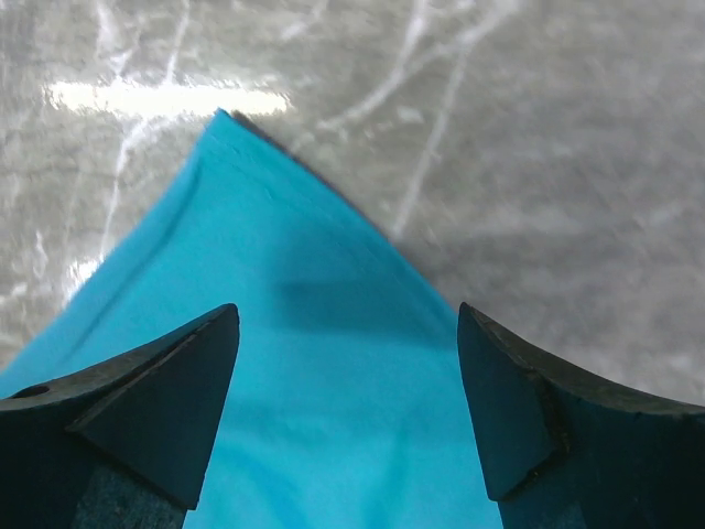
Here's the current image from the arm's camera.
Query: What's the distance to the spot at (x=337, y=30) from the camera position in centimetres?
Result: 15
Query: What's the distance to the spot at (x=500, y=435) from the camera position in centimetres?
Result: 10
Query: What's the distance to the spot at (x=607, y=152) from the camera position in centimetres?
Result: 16
